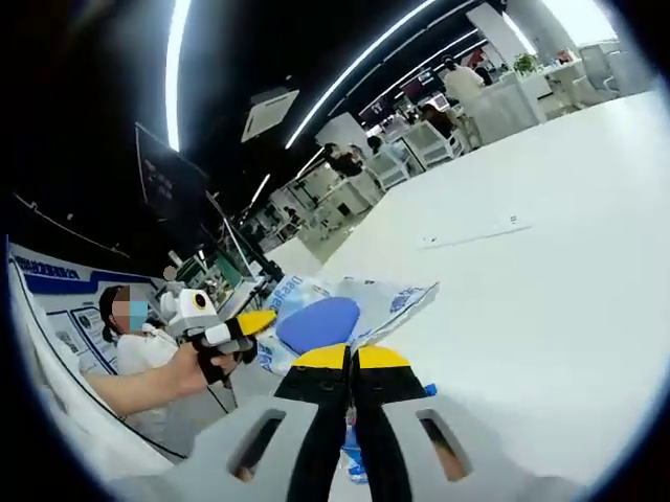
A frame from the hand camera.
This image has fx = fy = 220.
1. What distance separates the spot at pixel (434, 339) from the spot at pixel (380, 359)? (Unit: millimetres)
241 millimetres.
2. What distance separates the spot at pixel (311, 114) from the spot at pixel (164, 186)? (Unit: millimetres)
4415 millimetres.
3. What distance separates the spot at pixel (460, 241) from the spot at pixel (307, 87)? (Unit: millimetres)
3997 millimetres.
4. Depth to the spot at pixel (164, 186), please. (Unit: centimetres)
61.0 centimetres.
